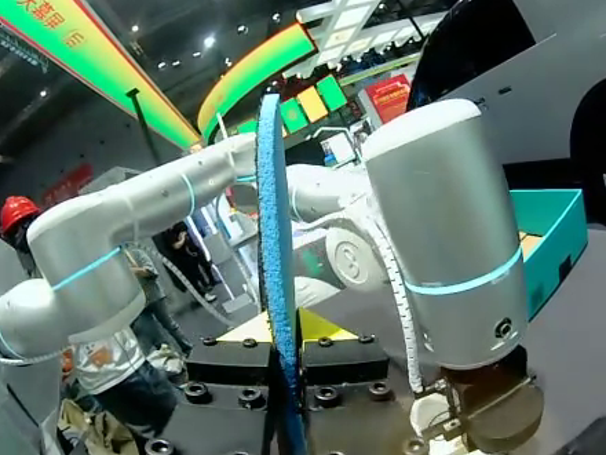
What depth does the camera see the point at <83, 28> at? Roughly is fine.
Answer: 330 centimetres
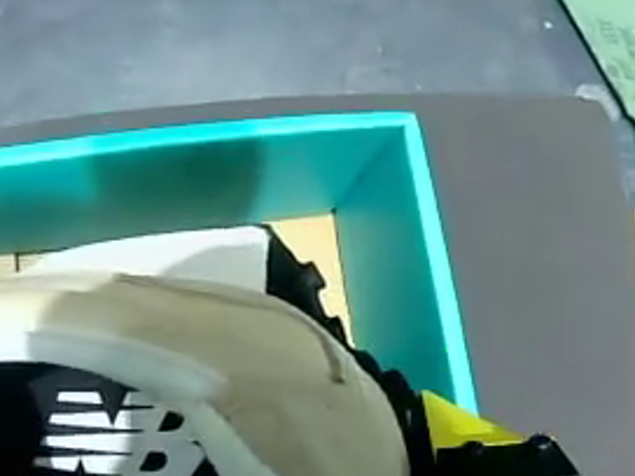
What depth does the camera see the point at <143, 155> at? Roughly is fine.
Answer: 18 centimetres
